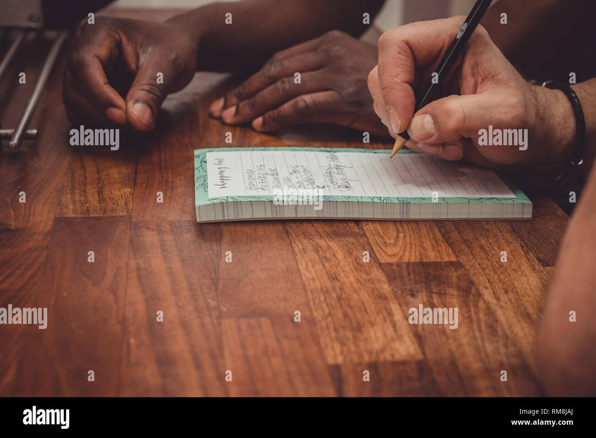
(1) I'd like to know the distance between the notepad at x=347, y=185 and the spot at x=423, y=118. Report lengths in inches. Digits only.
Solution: 2.4
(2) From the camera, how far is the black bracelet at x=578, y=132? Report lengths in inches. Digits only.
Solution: 20.0
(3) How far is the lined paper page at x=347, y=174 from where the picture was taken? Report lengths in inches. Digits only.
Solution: 20.0
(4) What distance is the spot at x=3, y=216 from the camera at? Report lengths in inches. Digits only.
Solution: 18.7
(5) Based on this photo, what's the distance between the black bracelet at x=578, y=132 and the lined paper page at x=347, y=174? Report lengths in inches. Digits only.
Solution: 5.8
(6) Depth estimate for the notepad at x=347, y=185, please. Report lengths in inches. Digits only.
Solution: 19.4
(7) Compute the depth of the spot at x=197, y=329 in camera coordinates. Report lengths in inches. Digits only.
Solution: 15.6
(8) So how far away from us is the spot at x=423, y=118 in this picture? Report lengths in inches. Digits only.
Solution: 18.9
